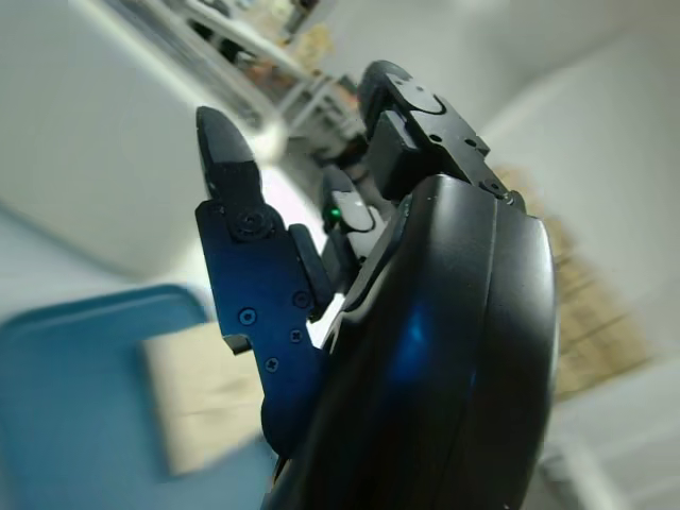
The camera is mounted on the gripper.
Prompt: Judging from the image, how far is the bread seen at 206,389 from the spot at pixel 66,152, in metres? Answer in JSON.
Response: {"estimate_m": 0.20}

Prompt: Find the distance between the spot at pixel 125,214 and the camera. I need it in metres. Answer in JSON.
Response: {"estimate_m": 0.24}

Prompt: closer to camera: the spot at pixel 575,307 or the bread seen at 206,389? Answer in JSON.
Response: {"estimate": "bread seen at 206,389"}

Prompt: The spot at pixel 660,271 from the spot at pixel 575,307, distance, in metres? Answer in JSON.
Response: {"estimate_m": 1.11}

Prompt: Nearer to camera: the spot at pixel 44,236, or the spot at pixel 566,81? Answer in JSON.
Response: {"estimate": "spot at pixel 44,236"}

